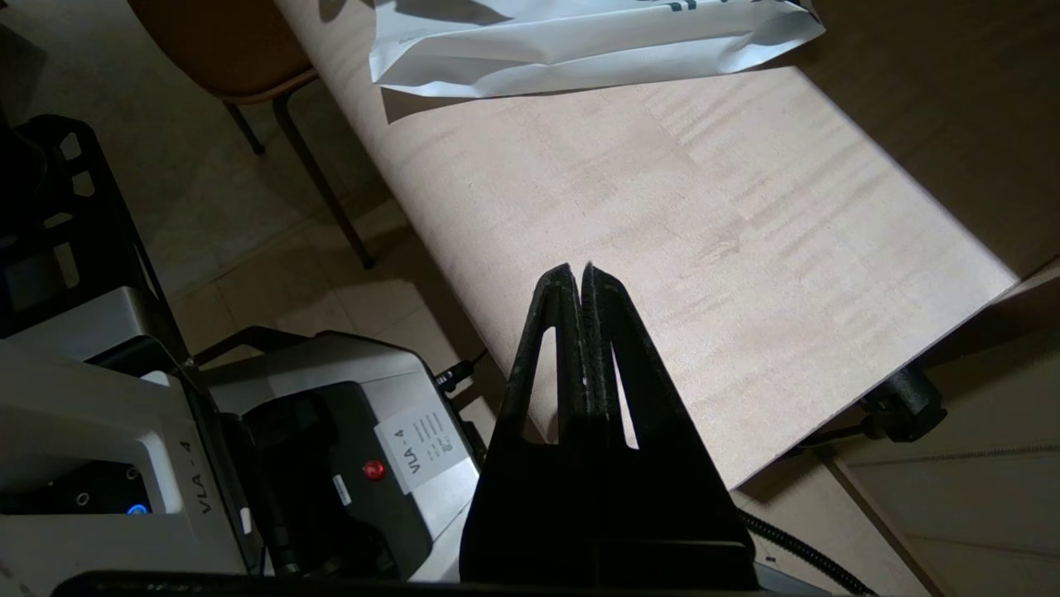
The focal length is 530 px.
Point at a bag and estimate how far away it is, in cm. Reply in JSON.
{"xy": [580, 41], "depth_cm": 26.7}
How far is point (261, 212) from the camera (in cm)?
120.1
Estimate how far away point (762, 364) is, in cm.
23.0
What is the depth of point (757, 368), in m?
0.230
